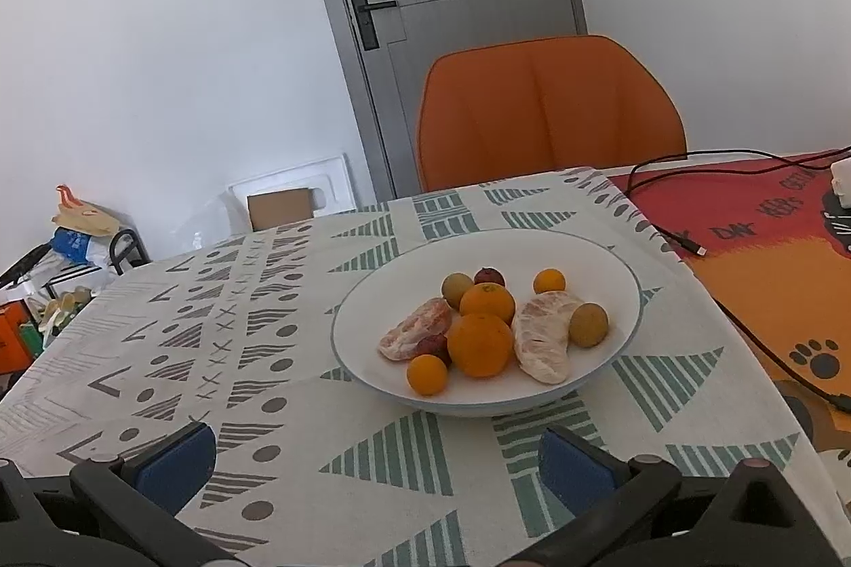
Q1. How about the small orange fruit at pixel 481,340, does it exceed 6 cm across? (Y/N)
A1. N

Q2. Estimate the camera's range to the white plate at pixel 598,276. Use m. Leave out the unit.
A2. 0.33

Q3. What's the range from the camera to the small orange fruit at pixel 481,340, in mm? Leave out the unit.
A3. 295

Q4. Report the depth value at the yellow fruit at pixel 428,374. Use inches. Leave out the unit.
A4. 12

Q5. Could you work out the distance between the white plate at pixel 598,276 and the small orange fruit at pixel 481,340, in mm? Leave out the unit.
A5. 110

